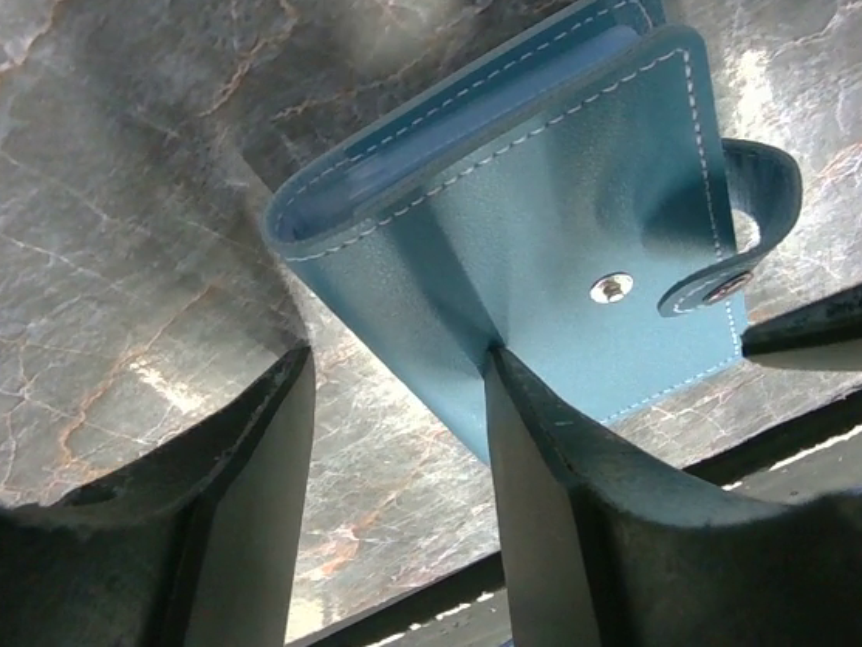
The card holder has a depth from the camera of 116 millimeters.
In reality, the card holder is 74 millimeters wide.
